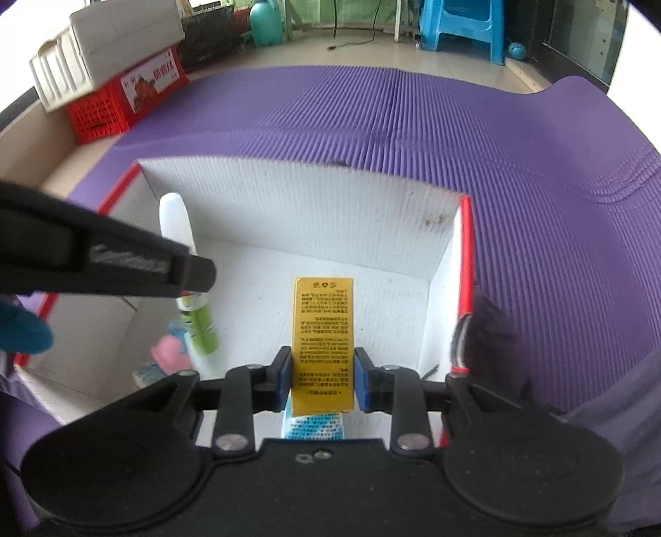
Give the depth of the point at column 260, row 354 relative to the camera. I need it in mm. 244mm
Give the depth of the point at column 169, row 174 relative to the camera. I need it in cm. 23.3cm
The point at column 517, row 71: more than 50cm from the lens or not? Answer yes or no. Yes
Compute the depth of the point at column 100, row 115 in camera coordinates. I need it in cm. 55.3cm
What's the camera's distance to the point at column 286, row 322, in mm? 258mm
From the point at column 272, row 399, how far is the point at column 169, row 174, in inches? 9.0in
